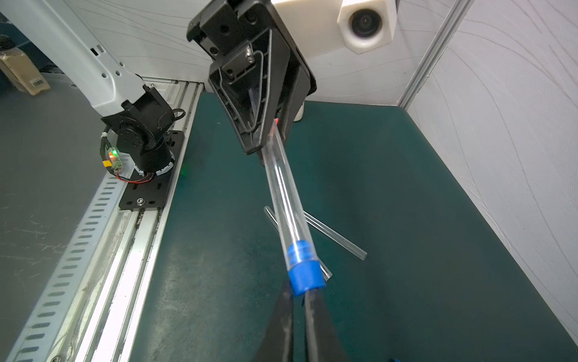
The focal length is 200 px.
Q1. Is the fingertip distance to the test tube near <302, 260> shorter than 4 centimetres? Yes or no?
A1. Yes

